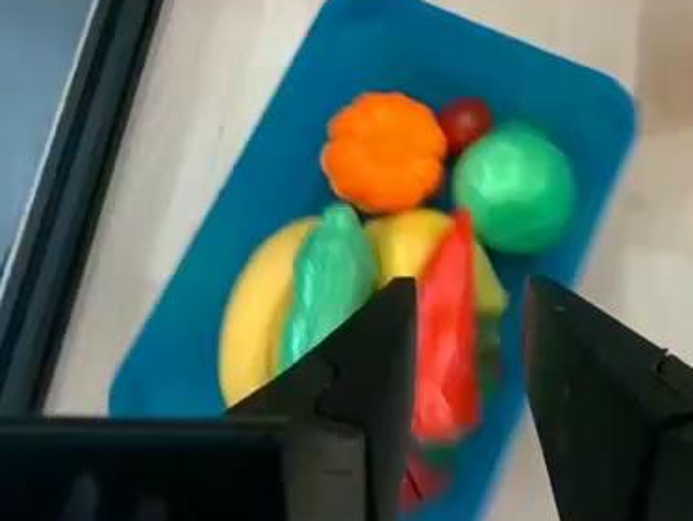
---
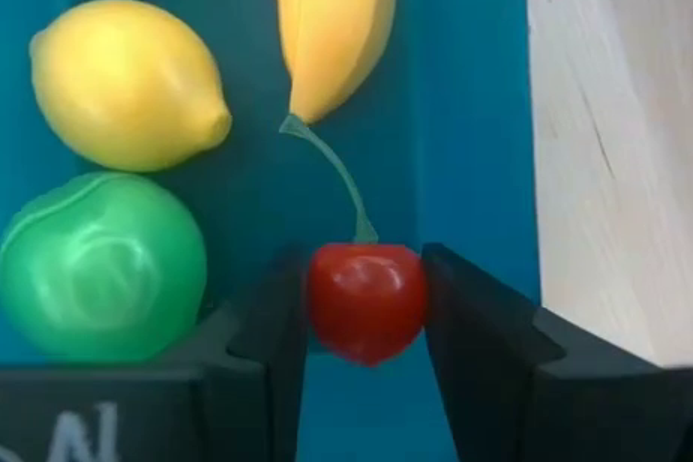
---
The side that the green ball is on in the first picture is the right.
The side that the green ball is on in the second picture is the left.
